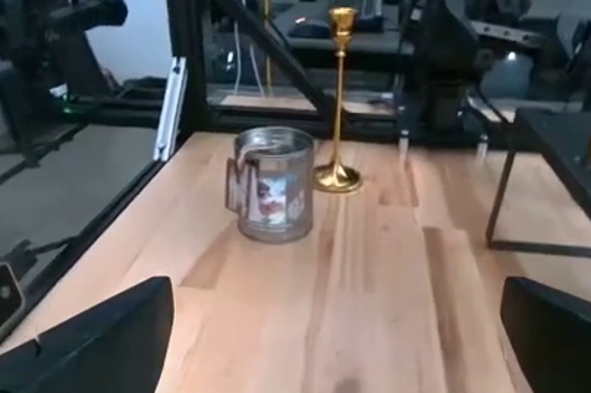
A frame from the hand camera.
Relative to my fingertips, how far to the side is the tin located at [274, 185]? 0.035 m left
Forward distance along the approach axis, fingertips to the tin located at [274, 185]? About 0.314 m
